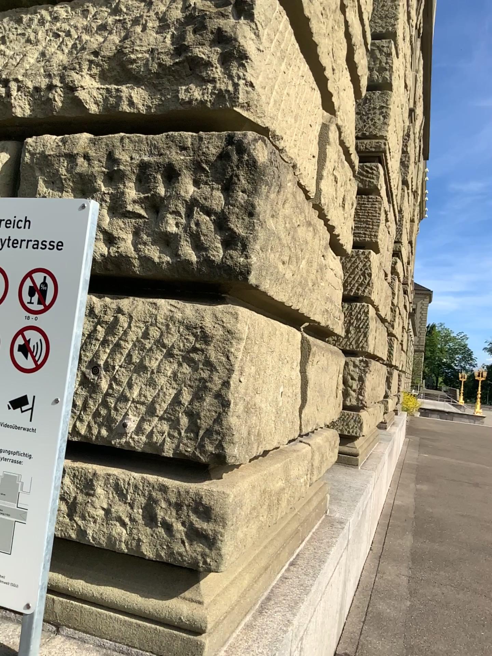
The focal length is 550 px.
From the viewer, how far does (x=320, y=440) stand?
2.75m

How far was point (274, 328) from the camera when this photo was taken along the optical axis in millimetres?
1896

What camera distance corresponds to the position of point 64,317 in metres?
1.48

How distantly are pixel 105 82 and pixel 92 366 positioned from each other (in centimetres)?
90

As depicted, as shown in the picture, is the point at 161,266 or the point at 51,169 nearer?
the point at 161,266

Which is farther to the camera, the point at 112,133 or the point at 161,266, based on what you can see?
the point at 112,133

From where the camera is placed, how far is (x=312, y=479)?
104 inches

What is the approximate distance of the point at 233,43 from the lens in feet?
5.31

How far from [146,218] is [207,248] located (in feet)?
0.73

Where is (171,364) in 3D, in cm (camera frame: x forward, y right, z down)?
(155, -21, 12)

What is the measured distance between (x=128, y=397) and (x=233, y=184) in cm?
68

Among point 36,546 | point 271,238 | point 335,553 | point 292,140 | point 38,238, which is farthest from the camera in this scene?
point 335,553

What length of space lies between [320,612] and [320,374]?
1.13 m

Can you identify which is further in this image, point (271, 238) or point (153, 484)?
point (271, 238)

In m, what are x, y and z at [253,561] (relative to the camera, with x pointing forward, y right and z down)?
(1.94, 0.03, 0.85)

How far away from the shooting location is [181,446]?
1523 mm

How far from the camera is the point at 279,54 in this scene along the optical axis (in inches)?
73.3

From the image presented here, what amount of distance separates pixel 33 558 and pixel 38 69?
5.04ft

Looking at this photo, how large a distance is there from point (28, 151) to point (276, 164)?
2.72ft

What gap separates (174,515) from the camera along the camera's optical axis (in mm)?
1486

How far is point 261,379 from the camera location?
1784mm

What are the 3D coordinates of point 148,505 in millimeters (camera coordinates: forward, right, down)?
(1492, -263, 502)

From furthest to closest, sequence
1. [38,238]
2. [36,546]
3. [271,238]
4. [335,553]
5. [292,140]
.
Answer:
[335,553] > [292,140] > [271,238] > [38,238] > [36,546]
